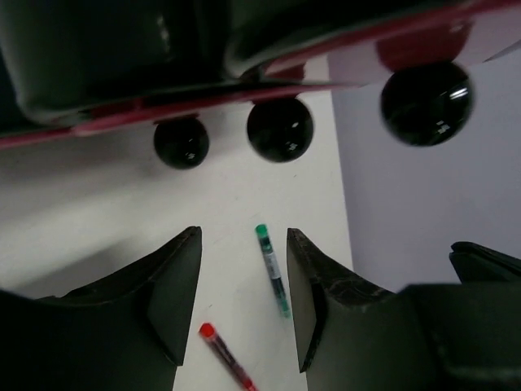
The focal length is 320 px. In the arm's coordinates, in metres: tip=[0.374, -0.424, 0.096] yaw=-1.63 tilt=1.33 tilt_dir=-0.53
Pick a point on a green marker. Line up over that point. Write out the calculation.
Green marker: pixel (270, 260)
Spot straight below the gripper: (132, 237)
Error right in the picture ≈ 0.160 m
Error up in the picture ≈ -0.017 m
Picture right, in the arm's axes = (cos(yaw), sin(yaw)) = (cos(-1.63), sin(-1.63)) = (-0.059, -0.998)
Picture up, in the arm's axes = (-sin(yaw), cos(yaw)) = (0.998, -0.059)
Move = error right * picture right + error up * picture up = 0.160 * (-0.059, -0.998) + (-0.017) * (0.998, -0.059) = (-0.026, -0.159) m
Goal = tip + move = (0.374, -0.424) + (-0.026, -0.159) = (0.348, -0.583) m
Distance to move = sqrt((-0.026)^2 + (-0.159)^2) = 0.161 m
Lined up already (within 0.02 m)? 0.161 >= 0.02, so no
